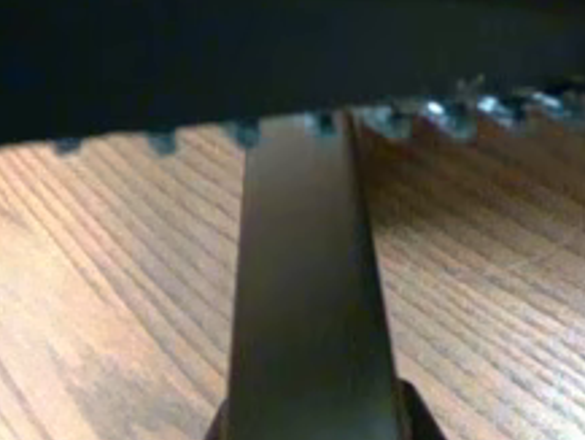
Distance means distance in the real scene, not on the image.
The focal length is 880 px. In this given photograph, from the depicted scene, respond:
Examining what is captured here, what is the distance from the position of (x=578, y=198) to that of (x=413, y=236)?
0.122 ft

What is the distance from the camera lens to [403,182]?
173mm

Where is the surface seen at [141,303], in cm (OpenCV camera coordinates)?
(-4.4, 2.4, 25.6)

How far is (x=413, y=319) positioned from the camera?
176 mm

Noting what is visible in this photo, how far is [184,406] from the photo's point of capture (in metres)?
0.245

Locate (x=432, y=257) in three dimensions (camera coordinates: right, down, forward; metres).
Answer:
(0.027, 0.007, 0.170)

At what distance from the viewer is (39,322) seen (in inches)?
12.28

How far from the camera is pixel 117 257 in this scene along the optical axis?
0.863ft

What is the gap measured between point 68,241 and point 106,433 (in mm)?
62

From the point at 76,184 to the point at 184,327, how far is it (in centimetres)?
6.7

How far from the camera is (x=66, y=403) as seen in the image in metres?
0.304

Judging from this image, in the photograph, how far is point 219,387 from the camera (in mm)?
231

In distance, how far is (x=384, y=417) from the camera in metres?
0.078

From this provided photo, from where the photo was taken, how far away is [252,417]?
0.079m

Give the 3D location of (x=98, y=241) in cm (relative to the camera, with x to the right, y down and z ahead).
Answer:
(-6.0, 0.6, 27.1)
